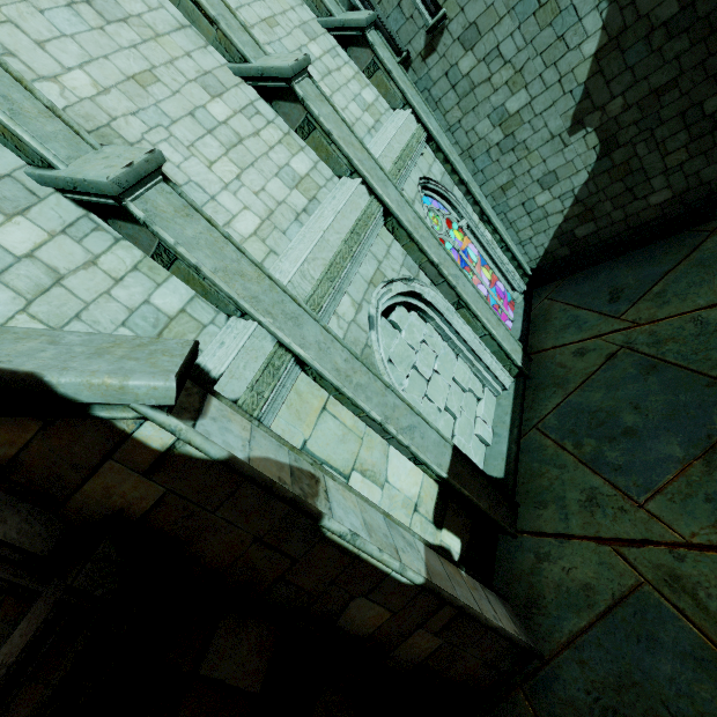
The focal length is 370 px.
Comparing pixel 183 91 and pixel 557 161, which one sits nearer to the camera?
pixel 183 91

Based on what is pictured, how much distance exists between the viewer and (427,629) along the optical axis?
4185 millimetres

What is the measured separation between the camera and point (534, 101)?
742 cm

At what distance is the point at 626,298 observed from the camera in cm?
769

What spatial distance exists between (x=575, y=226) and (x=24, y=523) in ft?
34.7

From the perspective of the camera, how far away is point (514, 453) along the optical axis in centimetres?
703

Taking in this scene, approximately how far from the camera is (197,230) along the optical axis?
146 inches

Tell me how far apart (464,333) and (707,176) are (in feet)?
18.2

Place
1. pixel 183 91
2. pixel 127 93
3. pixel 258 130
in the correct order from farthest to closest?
pixel 258 130 > pixel 183 91 > pixel 127 93

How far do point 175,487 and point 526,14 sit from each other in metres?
9.22

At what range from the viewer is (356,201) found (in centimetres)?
581

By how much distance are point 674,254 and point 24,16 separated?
10.7 meters

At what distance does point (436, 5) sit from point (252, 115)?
4620 mm

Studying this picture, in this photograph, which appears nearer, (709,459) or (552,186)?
(709,459)

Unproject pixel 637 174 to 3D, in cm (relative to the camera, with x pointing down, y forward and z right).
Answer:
(-378, 760, 572)

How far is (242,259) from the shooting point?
398cm

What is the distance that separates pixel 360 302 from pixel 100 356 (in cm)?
360

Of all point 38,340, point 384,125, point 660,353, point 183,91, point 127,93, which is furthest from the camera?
point 384,125

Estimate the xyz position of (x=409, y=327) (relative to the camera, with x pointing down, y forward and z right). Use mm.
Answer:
(-555, 6791, 941)

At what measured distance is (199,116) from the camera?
4759 millimetres

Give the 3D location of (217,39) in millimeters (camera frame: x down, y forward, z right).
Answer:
(-4481, 5194, -1981)

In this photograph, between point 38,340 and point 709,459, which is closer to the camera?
point 38,340

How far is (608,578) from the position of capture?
4948 mm
